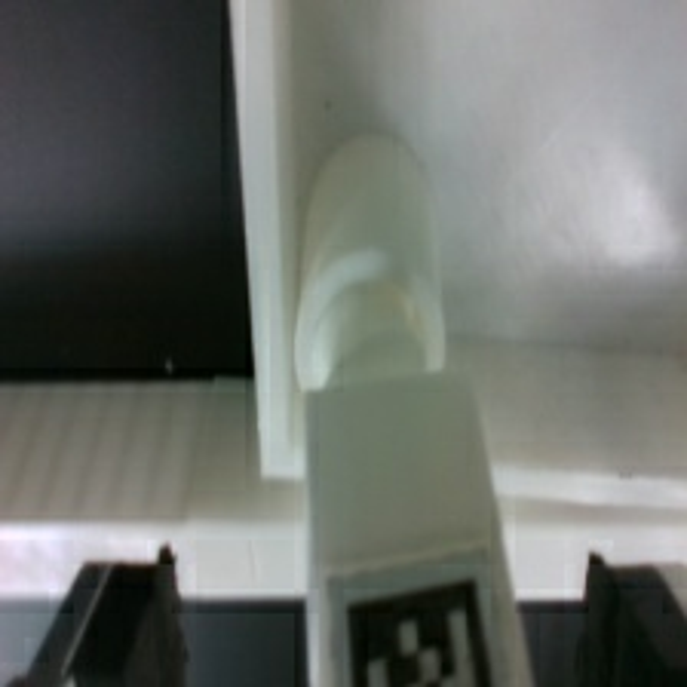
The distance between the camera and the point at (550,305) comes out to 14.0cm.
In camera coordinates, the point at (90,299) has a depth of 14.3cm.
Measured in 3D, the distance from the point at (550,305) to the point at (280,295) is 7.8cm.
Seen from the camera, the point at (299,556) lies at a depth of 13.8cm.
Between the point at (157,433) and the point at (596,124), the lens is nearest to the point at (596,124).
